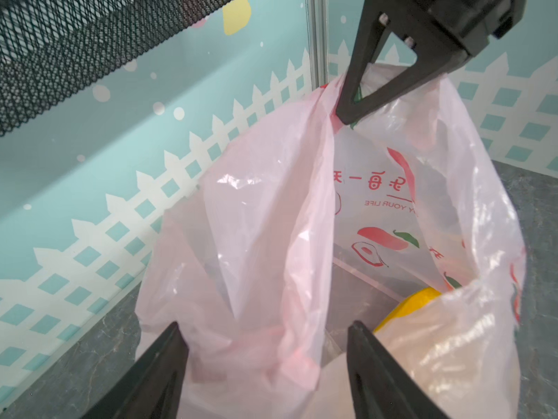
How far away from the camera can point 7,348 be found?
36.1 cm

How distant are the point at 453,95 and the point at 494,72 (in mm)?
430

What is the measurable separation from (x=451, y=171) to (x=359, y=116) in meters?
0.066

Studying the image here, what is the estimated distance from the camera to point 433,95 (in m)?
0.144

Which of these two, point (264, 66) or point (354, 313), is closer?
point (354, 313)

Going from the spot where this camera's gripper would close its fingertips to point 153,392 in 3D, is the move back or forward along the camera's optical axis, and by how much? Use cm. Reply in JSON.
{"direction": "back", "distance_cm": 2.7}

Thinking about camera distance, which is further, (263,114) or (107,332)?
(263,114)

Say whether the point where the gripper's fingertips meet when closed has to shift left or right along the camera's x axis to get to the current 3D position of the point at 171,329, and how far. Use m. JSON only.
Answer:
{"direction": "left", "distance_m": 0.032}

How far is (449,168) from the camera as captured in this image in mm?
147

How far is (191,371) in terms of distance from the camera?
9.3 centimetres

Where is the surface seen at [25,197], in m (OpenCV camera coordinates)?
(-0.354, -0.016, 0.303)

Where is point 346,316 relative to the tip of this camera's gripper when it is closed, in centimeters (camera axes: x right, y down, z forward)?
(10.5, 9.9, 26.3)

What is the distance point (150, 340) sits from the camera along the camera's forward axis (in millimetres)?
123

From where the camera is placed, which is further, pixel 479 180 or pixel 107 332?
pixel 107 332

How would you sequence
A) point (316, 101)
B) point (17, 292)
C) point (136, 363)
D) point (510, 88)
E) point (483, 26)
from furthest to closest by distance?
point (510, 88) > point (17, 292) > point (316, 101) > point (483, 26) > point (136, 363)

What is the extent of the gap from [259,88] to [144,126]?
0.883ft

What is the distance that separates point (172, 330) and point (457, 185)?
0.553 feet

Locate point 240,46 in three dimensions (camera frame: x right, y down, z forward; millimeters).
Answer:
(-78, -302, 450)

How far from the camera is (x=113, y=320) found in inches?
16.22

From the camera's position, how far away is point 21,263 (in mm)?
329

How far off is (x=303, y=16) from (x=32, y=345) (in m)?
0.817

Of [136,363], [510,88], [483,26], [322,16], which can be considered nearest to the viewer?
[136,363]

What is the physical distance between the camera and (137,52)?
194 mm

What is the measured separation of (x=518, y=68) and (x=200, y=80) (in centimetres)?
54.3

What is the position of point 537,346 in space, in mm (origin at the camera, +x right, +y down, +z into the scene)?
(311, 154, 307)

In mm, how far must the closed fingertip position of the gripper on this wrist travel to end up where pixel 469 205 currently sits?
140

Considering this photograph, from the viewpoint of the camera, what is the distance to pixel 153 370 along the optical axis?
2.65 inches
